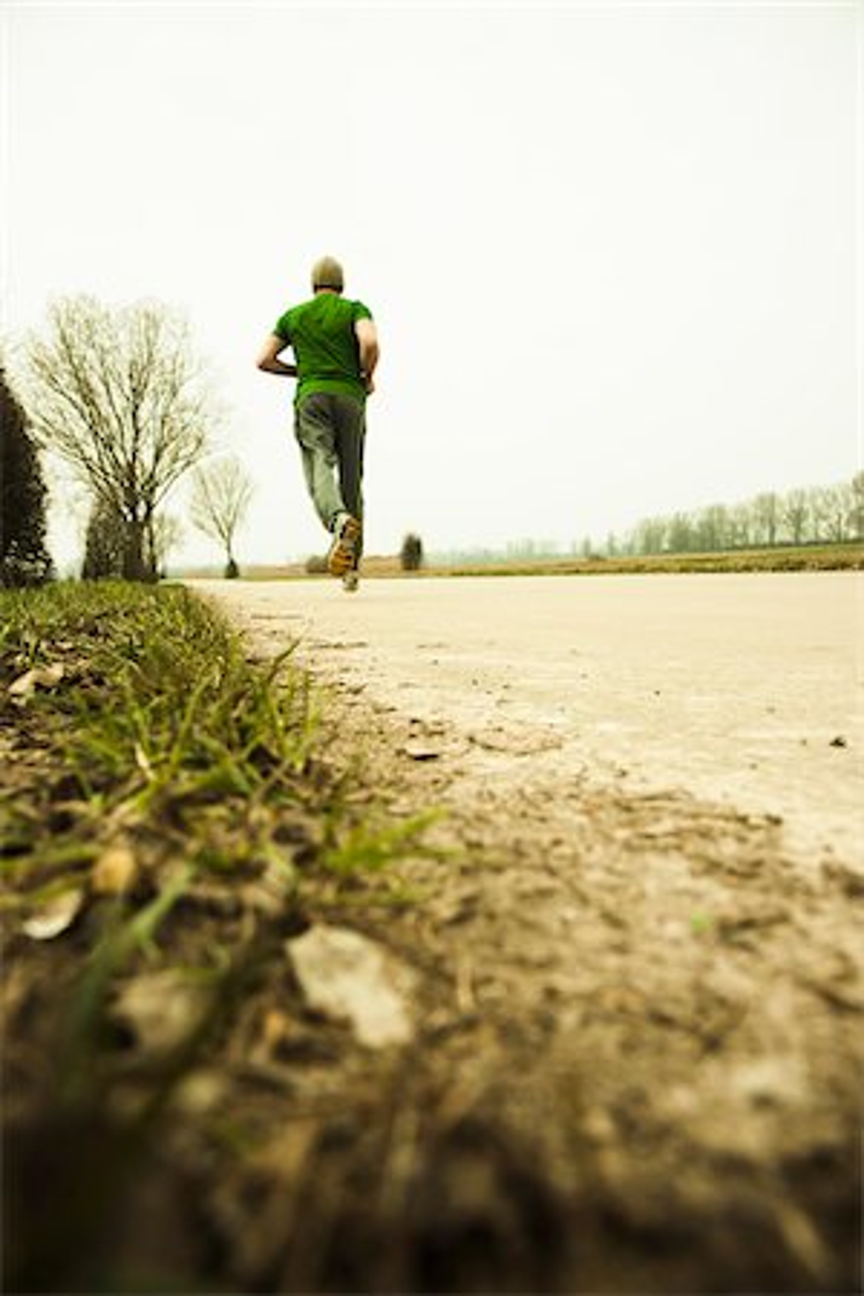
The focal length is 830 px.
Determine the physical width of the gray sweatpants.
a: 0.22 metres b: 0.14 metres c: 0.52 metres d: 0.34 metres
-> d
how big is the running man lengthwise
a: 1.09 metres b: 1.74 metres
-> b
